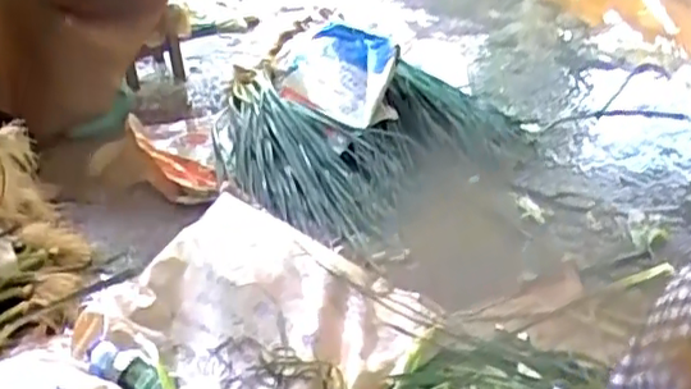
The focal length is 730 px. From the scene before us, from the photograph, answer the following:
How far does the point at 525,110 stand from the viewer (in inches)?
85.50

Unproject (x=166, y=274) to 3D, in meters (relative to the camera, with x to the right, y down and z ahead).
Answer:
(-0.270, 0.121, 1.099)

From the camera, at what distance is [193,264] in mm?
1119

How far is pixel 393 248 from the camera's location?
1479 millimetres

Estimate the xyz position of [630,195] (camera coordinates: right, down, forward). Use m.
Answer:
(0.666, 0.001, 1.699)

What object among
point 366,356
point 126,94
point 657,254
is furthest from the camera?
point 126,94

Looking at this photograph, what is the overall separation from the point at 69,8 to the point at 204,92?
2.473ft

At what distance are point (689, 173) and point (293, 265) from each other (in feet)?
3.673

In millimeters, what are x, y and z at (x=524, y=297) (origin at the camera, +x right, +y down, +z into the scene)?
(324, 187, 1319)

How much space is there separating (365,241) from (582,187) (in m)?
0.576

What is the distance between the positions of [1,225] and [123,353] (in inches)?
18.50

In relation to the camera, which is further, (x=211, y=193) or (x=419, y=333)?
(x=211, y=193)

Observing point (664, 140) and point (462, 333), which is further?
point (664, 140)

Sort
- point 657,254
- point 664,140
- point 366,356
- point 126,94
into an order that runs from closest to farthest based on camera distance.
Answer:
point 366,356 → point 657,254 → point 126,94 → point 664,140

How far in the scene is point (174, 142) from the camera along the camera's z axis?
1.622 m

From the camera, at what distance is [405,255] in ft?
4.798

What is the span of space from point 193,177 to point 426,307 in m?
0.584

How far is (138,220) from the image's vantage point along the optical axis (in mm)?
1443

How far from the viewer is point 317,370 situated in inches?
39.80

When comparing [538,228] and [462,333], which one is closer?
[462,333]

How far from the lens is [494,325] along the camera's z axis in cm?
123.2

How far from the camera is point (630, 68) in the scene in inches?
93.25

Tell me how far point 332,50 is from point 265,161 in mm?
497
